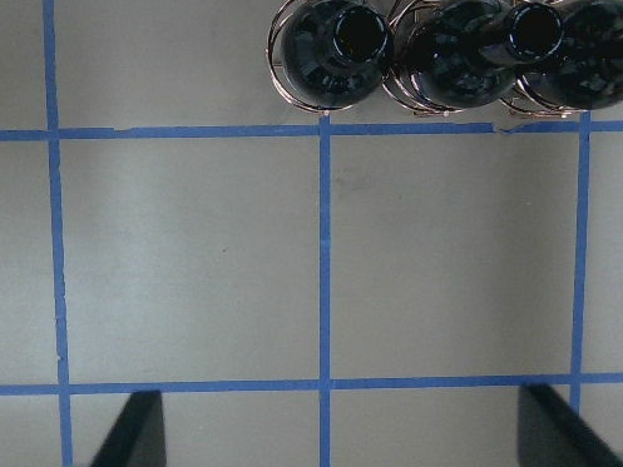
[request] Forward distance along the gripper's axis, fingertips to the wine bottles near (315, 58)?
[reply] 18.8cm
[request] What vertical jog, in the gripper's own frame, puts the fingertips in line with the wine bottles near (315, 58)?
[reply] up: 11.6cm
